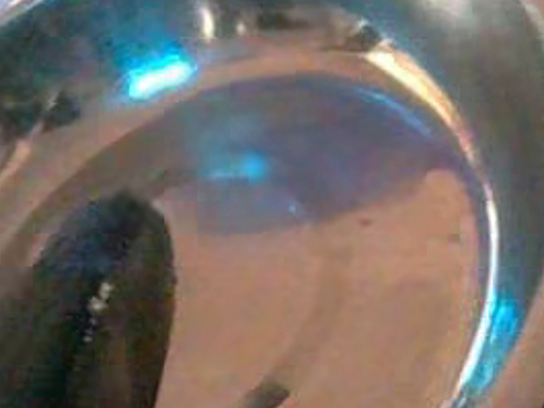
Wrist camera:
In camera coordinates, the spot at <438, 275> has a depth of 13 centimeters.
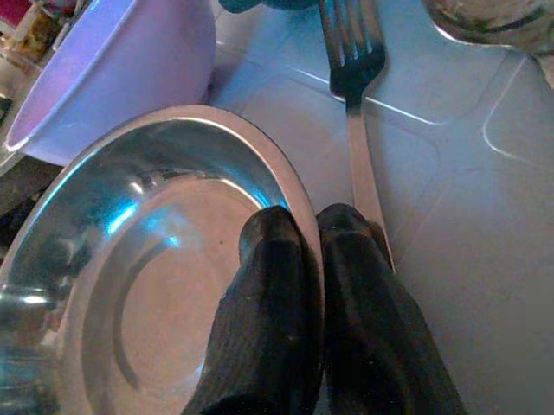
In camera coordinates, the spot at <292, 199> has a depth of 8 centimeters.
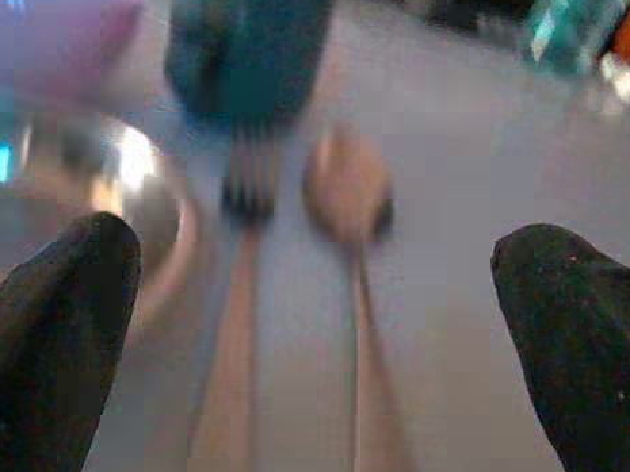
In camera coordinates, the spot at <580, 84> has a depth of 50 centimeters.
